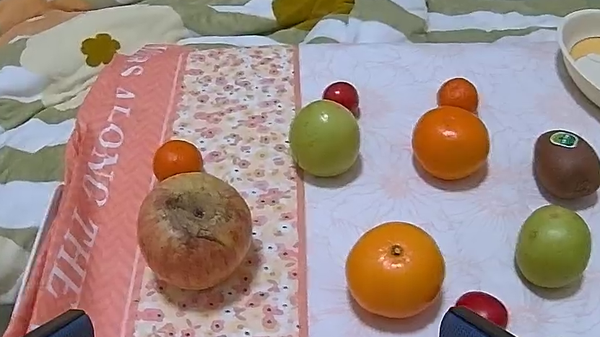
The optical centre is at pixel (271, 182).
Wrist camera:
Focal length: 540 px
**Question:** Suppose the camera sits at the origin with axes x forward, y right, z down. Where, in inches, is the kiwi?
**Answer:** (13.7, 8.5, -0.8)

**Question:** Output the position of the wrinkled apple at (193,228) relative to the camera: x, y, z in inches, axes x forward, y right, z down.
**Answer:** (12.1, -1.6, 0.8)

